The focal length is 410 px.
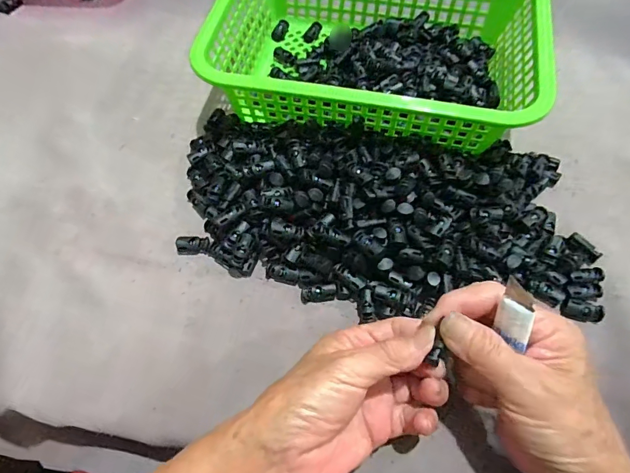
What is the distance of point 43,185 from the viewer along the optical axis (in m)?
0.39

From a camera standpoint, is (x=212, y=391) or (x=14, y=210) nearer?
(x=212, y=391)

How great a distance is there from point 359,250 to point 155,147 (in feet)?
0.78

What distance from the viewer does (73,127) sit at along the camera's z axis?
0.42 meters

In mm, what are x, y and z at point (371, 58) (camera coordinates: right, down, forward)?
(54, -173, 415)

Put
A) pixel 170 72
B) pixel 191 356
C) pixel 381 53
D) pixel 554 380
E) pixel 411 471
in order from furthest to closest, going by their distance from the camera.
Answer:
1. pixel 170 72
2. pixel 381 53
3. pixel 191 356
4. pixel 411 471
5. pixel 554 380

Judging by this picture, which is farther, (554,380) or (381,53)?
(381,53)

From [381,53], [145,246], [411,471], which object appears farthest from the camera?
[381,53]

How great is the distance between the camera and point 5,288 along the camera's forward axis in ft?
1.13

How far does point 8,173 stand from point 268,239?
10.55 inches

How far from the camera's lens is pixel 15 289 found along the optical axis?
1.126 feet

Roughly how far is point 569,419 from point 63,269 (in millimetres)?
375

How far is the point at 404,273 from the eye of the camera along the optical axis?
12.73 inches

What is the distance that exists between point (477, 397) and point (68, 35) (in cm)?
57.9

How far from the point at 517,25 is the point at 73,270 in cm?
47.1

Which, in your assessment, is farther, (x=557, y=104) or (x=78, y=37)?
(x=78, y=37)

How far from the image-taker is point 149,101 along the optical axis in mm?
446

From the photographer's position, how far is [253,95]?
379 millimetres

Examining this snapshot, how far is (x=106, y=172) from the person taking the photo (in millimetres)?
397

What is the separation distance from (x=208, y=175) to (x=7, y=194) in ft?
0.62

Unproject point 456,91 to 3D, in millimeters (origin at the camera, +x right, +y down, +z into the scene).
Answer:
(129, -132, 389)

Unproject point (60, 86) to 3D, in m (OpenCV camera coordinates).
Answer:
(-0.278, -0.163, 0.453)

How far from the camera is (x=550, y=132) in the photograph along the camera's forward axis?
42.4 cm
